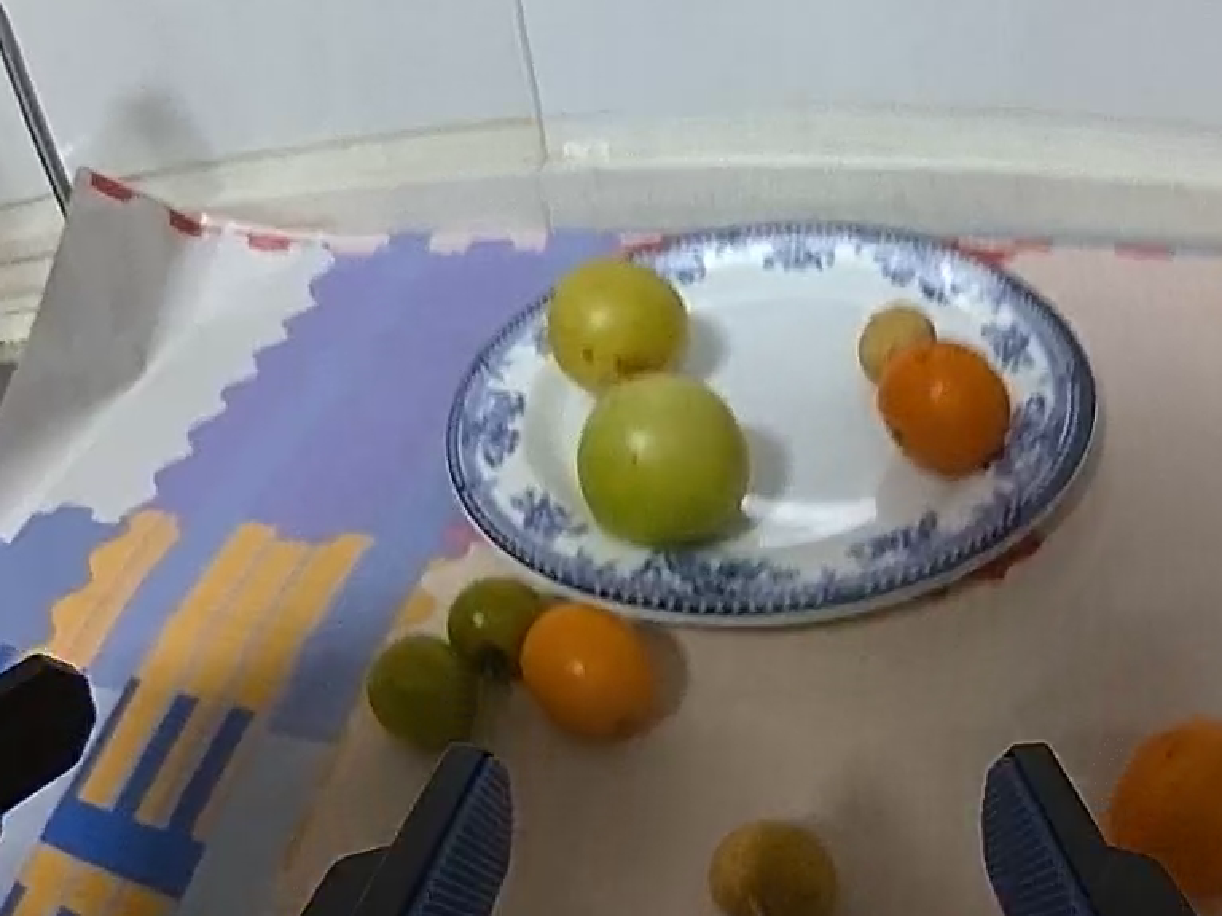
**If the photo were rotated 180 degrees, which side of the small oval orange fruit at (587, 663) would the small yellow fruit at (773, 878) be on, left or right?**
left

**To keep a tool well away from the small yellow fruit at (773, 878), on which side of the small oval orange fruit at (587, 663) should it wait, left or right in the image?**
left

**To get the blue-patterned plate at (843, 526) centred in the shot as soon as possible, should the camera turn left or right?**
right

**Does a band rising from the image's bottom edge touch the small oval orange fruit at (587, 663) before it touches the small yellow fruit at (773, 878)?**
no

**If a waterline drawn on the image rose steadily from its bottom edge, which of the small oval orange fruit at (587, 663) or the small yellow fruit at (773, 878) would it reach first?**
the small yellow fruit

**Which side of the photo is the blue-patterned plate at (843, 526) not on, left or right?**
left

